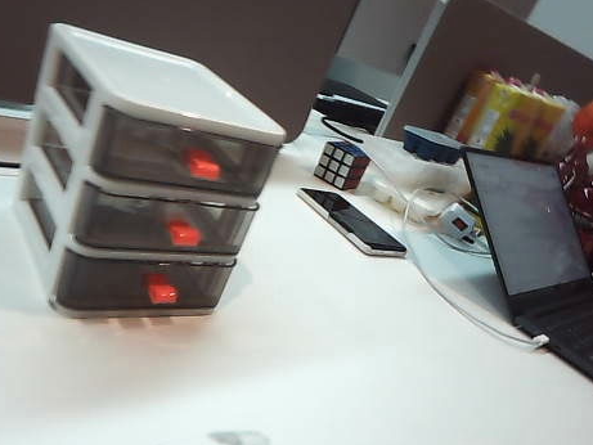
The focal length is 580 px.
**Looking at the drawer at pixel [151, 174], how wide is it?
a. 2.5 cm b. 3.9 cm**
b

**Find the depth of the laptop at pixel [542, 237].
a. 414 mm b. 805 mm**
b

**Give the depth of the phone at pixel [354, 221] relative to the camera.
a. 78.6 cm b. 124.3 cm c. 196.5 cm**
a

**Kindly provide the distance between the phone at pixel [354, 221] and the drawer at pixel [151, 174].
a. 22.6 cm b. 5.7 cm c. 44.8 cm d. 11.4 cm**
c

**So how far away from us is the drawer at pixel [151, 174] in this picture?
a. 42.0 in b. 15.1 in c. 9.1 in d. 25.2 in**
b

